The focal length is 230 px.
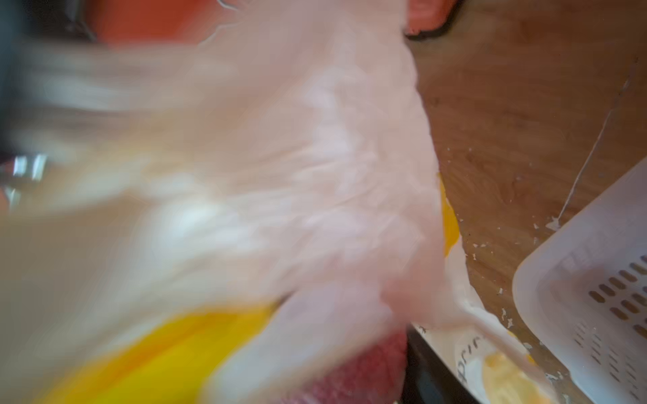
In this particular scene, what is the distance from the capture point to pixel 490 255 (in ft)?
0.919

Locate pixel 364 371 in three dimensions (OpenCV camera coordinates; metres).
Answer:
(0.014, 0.049, 0.068)

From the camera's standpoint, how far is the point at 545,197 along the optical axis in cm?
25.8

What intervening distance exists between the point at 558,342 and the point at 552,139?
0.215 m

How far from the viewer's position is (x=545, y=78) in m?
0.278

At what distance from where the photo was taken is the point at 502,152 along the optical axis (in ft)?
0.960

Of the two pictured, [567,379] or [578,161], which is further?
[578,161]

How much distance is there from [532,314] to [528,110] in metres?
0.237

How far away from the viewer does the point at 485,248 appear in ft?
0.934

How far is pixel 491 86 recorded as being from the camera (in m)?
0.315

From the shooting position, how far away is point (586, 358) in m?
0.152

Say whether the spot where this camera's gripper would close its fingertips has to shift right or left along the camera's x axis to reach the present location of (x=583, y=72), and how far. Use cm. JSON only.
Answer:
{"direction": "right", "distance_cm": 30.3}

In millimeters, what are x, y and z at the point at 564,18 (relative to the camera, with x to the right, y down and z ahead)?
(305, -205, 277)

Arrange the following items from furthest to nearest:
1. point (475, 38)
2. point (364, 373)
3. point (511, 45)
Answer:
point (475, 38)
point (511, 45)
point (364, 373)

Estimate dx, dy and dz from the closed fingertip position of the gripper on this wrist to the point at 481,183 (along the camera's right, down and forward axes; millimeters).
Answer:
(219, -67, 206)

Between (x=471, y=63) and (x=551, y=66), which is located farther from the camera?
(x=471, y=63)

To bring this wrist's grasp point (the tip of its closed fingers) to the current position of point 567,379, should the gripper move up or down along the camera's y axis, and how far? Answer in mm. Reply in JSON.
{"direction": "down", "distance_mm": 116}

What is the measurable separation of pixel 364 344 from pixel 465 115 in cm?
36.1

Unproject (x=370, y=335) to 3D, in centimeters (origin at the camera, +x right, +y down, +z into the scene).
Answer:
(1.5, 3.7, 6.4)

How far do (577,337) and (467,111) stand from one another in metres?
0.271

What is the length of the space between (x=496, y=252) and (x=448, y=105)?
0.685 ft

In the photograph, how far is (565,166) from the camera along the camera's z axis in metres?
0.252

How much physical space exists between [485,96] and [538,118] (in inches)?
2.73

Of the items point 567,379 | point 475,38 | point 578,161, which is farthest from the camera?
point 475,38

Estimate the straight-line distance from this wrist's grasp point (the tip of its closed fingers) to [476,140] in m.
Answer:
0.337

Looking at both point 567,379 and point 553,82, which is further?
point 553,82

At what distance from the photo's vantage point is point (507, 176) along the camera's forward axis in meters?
0.284
